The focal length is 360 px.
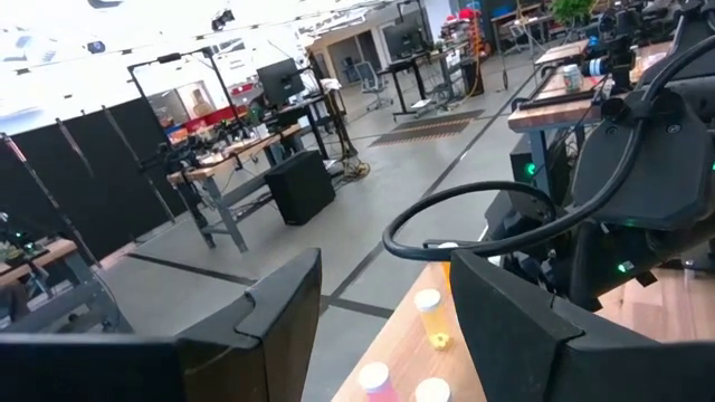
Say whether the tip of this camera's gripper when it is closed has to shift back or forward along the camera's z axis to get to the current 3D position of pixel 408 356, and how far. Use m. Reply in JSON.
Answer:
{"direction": "forward", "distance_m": 0.280}

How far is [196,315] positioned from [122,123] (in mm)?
2874

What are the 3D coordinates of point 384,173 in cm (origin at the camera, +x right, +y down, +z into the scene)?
(27.7, -33.4, 401.0)

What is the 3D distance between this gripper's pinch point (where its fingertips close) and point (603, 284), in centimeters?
24.7

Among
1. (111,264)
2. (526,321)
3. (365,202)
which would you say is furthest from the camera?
(111,264)

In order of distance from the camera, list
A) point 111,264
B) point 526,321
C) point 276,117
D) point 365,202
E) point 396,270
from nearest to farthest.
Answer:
point 526,321, point 396,270, point 365,202, point 276,117, point 111,264

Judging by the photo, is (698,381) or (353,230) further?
(353,230)

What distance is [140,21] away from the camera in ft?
15.684

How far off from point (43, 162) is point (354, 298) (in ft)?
12.129

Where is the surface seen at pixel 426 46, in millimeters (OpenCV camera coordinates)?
(965, -2288, 5234)

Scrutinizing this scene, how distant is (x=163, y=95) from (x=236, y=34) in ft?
5.405

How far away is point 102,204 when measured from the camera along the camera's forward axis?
13.273ft

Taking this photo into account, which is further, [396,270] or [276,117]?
[276,117]

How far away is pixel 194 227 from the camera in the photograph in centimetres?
447.5

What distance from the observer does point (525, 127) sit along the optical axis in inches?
61.04

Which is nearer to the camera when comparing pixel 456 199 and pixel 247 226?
pixel 456 199

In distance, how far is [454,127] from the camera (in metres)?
4.628

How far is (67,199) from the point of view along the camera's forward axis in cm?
381.5

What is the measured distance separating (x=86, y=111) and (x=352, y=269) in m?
3.860

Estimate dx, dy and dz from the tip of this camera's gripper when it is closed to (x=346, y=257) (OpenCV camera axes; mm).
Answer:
(-105, 374, 2553)

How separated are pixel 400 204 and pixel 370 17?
13.226 feet

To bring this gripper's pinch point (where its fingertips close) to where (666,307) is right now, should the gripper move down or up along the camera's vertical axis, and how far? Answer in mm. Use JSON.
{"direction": "down", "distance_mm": 128}

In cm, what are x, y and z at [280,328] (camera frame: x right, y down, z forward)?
(-1.4, 2.3, 6.6)

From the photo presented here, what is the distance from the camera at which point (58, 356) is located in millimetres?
34

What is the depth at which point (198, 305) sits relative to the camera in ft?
8.910

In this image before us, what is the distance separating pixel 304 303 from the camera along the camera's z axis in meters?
0.082

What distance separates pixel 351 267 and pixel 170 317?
4.639 ft
